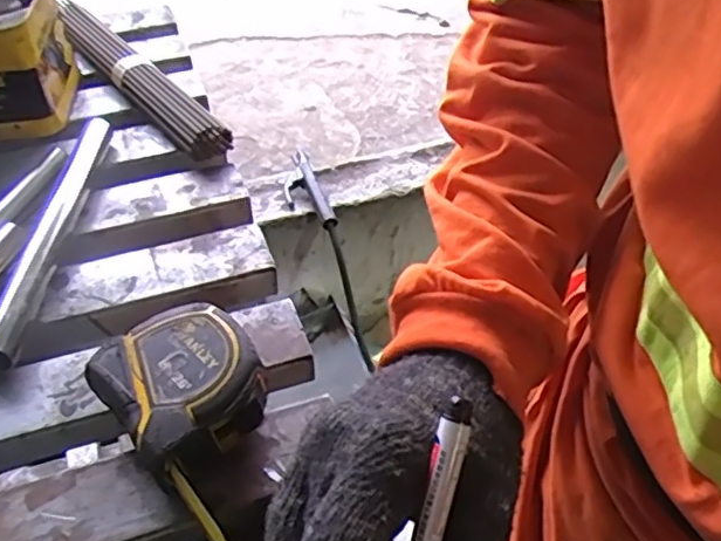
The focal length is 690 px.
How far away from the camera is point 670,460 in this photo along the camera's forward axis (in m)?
0.29

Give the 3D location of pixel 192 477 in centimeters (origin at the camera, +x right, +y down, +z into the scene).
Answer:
(-8.0, 9.9, 32.2)

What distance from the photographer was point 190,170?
512 millimetres

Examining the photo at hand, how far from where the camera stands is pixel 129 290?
42.1 cm

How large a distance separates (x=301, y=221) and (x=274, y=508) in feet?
3.34

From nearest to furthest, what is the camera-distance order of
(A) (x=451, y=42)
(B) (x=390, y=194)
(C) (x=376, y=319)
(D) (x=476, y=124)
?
(D) (x=476, y=124) < (B) (x=390, y=194) < (C) (x=376, y=319) < (A) (x=451, y=42)

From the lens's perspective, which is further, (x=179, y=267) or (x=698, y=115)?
(x=179, y=267)

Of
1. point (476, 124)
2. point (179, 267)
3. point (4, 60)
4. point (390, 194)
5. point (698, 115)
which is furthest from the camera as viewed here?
point (390, 194)

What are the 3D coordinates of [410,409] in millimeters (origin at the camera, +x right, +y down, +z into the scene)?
(19, 55, 270)

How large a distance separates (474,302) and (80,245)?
0.913ft

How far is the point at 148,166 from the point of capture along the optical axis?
51.8 cm

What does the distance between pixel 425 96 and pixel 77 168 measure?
1413mm

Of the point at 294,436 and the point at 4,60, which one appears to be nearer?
the point at 294,436

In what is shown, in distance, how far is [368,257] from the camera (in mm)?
1398

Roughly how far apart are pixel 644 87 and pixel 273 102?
157.8 centimetres

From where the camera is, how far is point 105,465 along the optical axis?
334 mm

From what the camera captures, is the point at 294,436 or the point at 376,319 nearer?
the point at 294,436

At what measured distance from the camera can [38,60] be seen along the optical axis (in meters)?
0.51

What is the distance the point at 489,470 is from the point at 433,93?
5.423 ft

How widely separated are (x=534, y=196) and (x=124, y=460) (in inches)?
9.47

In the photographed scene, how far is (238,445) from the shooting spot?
0.34 meters

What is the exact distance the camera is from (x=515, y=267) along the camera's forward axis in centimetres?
32.1

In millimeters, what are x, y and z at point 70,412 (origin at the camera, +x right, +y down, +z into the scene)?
(-154, 76, 356)
